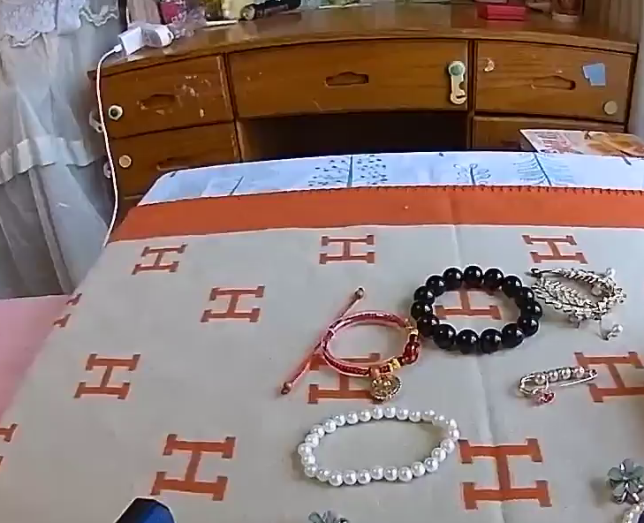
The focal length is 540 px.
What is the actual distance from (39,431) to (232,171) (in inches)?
15.28

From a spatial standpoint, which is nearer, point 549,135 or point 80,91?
point 549,135

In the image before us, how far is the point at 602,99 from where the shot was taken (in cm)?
98.3

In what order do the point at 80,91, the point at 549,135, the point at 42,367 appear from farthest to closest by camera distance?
the point at 80,91, the point at 549,135, the point at 42,367

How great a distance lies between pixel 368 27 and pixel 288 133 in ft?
0.991

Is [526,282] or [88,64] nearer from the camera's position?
[526,282]

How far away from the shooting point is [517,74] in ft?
3.284

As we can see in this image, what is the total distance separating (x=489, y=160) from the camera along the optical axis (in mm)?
586

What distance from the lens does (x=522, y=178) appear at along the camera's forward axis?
21.37 inches

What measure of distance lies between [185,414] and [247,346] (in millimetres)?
68

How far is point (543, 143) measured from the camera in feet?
2.834

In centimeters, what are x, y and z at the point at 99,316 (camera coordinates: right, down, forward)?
(-18.7, 4.0, 42.7)

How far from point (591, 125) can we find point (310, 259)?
851mm

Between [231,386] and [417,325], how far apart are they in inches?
5.07

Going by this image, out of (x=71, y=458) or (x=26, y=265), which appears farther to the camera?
(x=26, y=265)

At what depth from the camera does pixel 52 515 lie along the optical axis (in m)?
0.271

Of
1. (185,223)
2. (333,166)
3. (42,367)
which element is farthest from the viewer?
(333,166)

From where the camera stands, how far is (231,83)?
1.120 metres

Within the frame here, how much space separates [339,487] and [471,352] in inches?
4.96

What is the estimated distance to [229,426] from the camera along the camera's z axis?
313 millimetres

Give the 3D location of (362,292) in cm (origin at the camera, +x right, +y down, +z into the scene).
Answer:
(3.0, 2.3, 40.0)

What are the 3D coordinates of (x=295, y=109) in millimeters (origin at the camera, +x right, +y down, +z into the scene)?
(-62, -324, 1130)

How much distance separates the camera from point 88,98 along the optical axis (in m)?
1.202
